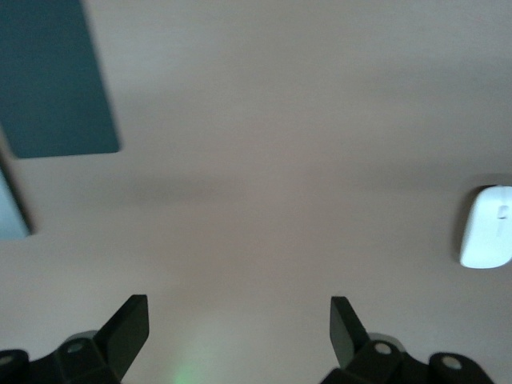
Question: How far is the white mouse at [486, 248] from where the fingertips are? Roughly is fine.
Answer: about 14 inches

